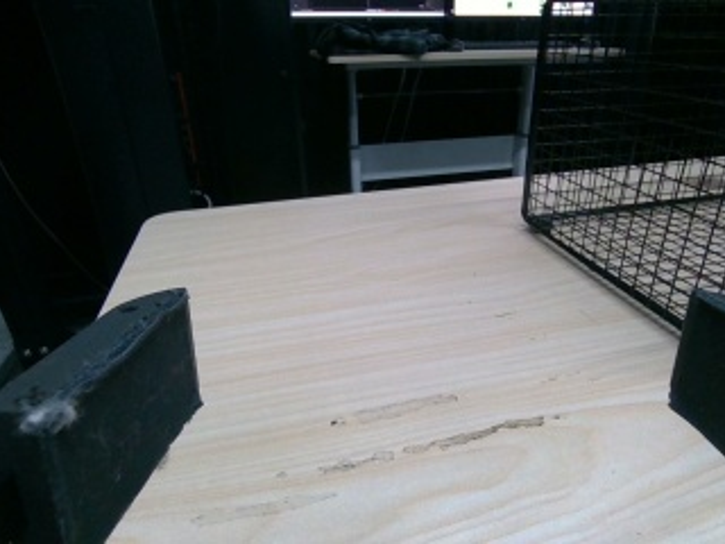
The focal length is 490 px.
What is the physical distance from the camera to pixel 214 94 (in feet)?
5.757

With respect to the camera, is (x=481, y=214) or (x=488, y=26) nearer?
(x=481, y=214)

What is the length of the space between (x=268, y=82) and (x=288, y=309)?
63.57 inches

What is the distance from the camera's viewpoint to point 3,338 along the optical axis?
1.525 meters

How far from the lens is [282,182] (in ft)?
6.189

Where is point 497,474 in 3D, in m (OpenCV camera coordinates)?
(0.050, 0.076, 0.180)

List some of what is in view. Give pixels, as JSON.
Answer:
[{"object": "basket", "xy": [680, 171]}]

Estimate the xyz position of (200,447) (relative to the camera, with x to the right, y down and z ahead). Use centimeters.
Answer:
(-6.5, 7.1, 20.1)

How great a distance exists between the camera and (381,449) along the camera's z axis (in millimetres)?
194

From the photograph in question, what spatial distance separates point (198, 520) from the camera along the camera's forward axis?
0.171 meters

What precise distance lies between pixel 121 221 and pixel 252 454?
142.8 centimetres

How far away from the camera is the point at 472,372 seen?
23.4cm

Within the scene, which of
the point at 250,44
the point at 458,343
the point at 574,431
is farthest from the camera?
the point at 250,44

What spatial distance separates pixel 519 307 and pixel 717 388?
219 millimetres

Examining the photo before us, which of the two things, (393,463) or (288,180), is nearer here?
(393,463)

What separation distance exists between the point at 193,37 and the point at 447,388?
179.8 centimetres

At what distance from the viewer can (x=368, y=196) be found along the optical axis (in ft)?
1.585

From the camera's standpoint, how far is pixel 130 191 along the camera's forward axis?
4.640ft
